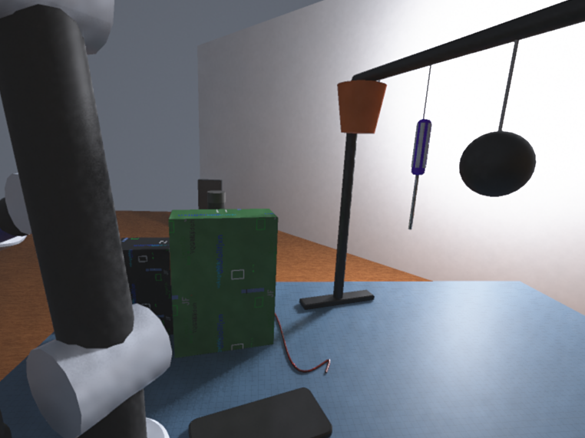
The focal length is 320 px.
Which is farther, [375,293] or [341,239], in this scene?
[375,293]

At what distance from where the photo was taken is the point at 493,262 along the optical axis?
236.7cm

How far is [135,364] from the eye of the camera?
249mm

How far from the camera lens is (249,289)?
0.474 meters

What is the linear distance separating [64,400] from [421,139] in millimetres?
437

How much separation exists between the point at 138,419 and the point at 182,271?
19.6 centimetres

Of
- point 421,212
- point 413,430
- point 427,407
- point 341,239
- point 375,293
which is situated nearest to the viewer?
point 413,430

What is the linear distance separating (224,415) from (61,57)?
0.375 m

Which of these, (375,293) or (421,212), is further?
(421,212)

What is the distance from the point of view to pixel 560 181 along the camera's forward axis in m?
2.029

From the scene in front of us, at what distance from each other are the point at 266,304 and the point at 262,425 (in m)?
0.167

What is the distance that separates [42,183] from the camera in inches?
8.32

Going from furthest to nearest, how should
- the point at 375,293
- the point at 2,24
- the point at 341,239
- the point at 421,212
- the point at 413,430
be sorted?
1. the point at 421,212
2. the point at 375,293
3. the point at 341,239
4. the point at 413,430
5. the point at 2,24

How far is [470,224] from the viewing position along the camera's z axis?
244.2 cm

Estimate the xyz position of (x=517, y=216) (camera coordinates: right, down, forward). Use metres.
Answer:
(1.593, -0.017, 2.220)

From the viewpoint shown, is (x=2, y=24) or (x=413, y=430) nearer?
(x=2, y=24)

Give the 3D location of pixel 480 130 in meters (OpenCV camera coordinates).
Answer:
(1.388, -0.650, 2.311)

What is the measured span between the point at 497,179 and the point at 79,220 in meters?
0.354

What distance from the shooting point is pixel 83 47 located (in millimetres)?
229

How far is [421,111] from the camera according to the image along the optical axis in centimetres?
259.4

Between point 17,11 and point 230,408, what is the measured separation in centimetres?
40.7

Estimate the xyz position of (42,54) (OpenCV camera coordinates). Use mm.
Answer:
(-160, -105, 203)

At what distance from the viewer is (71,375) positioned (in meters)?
0.214
